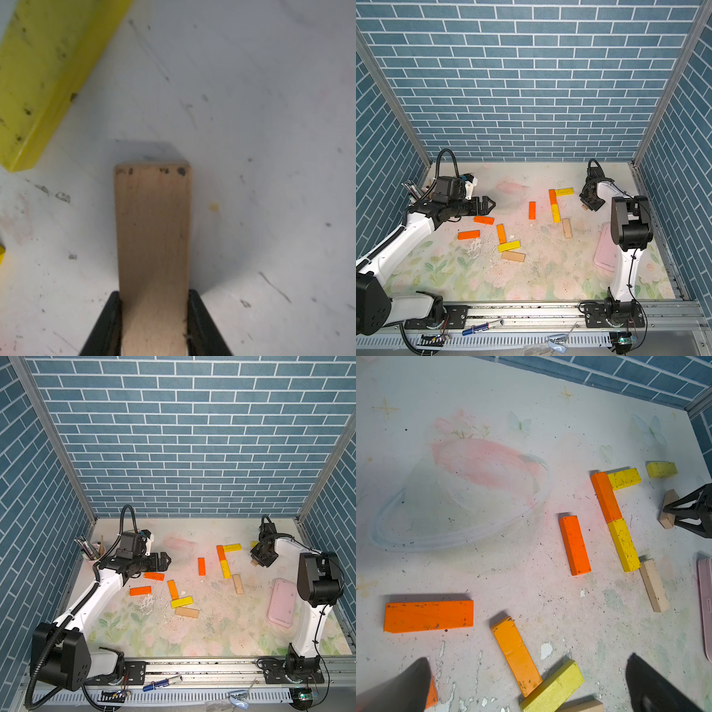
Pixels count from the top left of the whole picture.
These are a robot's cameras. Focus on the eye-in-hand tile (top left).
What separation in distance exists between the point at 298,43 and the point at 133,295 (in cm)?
10.6

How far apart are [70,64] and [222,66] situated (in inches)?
2.23

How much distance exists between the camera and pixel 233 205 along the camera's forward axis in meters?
0.088

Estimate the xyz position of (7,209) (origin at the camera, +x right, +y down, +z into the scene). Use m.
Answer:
(-0.098, 0.017, 0.101)

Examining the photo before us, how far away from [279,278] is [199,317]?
0.040 metres

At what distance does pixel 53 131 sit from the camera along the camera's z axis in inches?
3.46

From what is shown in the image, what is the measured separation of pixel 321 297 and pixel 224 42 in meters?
0.103

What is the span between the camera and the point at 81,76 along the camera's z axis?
79 millimetres

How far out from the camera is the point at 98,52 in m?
0.079

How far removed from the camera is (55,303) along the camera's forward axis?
110mm

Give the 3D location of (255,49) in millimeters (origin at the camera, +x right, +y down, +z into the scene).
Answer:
(26, -42, 77)

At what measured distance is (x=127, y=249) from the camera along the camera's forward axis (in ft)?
0.253

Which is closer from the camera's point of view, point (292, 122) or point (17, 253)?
point (292, 122)

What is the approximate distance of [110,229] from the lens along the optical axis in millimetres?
97

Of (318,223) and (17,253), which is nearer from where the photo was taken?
(318,223)

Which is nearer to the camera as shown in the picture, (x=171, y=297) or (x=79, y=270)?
(x=171, y=297)

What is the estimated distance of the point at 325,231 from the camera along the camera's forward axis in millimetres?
87
